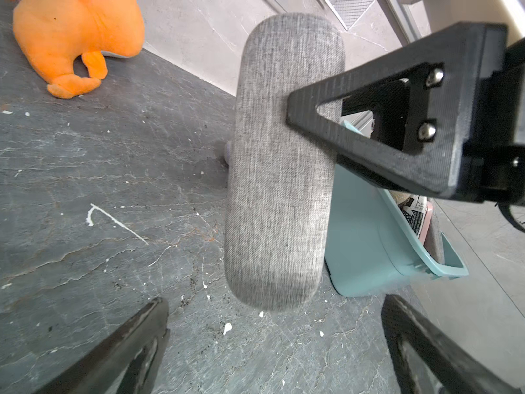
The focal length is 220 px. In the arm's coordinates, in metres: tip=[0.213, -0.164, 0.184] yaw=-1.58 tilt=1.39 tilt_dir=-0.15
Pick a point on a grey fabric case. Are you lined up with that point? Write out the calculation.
Grey fabric case: pixel (277, 171)
Where the gripper would land if lowered straight down: (147, 389)
Offset right in the picture: about -0.019 m, ignoring height (the point only appears right of the landing spot because of the viewpoint)
Offset up in the picture: about 0.056 m
Picture right, in the arm's axes = (cos(yaw), sin(yaw)) = (cos(-1.58), sin(-1.58)) = (-0.009, -1.000)
Picture up, in the arm's axes = (-sin(yaw), cos(yaw)) = (1.000, -0.009)
Move = offset right * picture right + offset up * picture up = -0.019 * (-0.009, -1.000) + 0.056 * (1.000, -0.009) = (0.056, 0.018) m
Goal = tip + move = (0.213, -0.164) + (0.056, 0.018) = (0.269, -0.146) m
Distance to move = sqrt(0.056^2 + 0.018^2) = 0.059 m
Lined up (within 0.02 m)? 0.059 >= 0.02, so no
